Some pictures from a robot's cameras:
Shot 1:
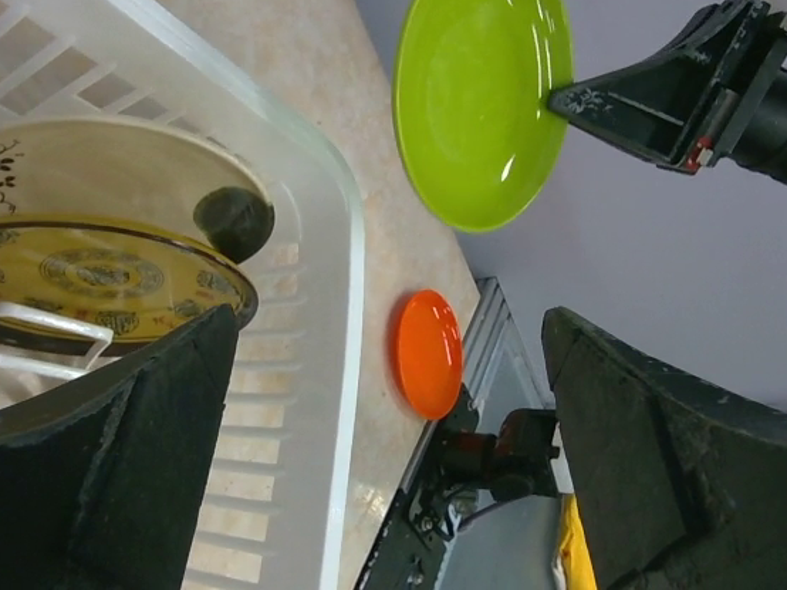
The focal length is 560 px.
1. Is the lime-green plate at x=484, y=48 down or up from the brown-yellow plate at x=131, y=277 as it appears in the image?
up
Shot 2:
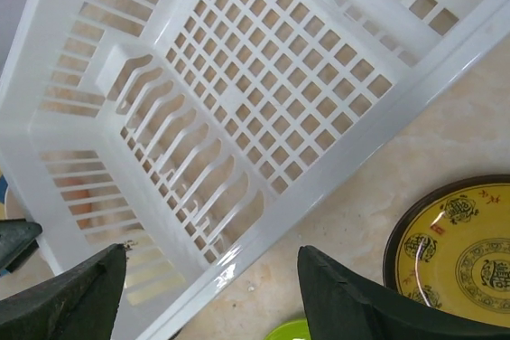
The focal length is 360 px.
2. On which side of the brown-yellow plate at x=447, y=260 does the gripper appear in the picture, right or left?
left
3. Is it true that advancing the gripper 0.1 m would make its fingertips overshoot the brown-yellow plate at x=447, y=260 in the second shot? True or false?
true
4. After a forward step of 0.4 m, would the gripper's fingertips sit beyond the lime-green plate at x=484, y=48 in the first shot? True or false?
true
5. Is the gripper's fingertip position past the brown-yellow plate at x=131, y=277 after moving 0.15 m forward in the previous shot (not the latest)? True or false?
true
